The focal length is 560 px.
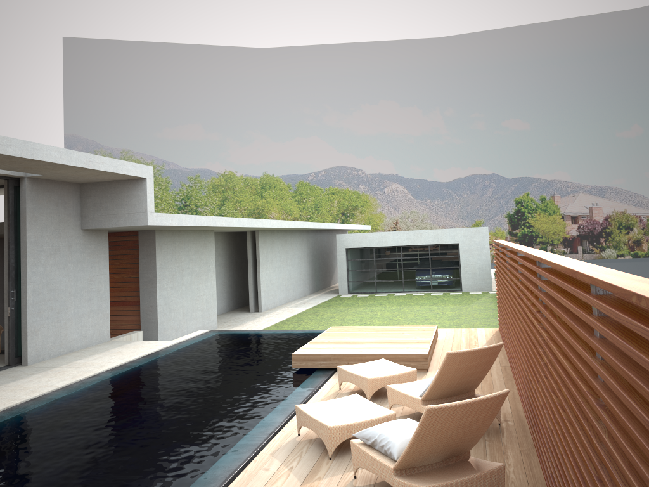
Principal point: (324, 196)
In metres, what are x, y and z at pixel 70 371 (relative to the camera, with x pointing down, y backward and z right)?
(2.81, -8.98, -4.08)

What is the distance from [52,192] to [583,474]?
1018 cm

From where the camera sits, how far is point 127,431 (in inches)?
234

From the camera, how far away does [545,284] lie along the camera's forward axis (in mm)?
3605

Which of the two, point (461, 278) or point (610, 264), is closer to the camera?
point (461, 278)

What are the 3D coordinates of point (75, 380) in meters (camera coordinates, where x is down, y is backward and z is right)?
(2.75, -8.35, -3.71)

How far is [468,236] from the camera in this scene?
24531 millimetres

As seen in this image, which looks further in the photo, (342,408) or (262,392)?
(262,392)

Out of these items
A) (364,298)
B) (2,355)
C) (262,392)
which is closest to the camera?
(262,392)

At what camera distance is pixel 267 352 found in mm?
9820

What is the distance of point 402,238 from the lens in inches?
993

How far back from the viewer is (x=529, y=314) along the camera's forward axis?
15.2ft

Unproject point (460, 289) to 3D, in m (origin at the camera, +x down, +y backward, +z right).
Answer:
(4.09, -24.61, 5.97)

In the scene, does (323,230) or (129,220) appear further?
(323,230)

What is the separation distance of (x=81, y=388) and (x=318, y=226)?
51.2 feet

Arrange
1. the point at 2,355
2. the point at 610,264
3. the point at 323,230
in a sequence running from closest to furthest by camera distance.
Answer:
the point at 2,355 → the point at 323,230 → the point at 610,264

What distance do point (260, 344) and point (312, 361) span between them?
2573 millimetres

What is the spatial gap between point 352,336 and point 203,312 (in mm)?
7619

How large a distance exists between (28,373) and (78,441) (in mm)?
4051

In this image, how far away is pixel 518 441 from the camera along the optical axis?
5121mm

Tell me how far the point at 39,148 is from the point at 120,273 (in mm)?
6735

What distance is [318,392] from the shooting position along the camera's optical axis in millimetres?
7076

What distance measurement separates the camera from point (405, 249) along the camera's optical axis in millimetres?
25325
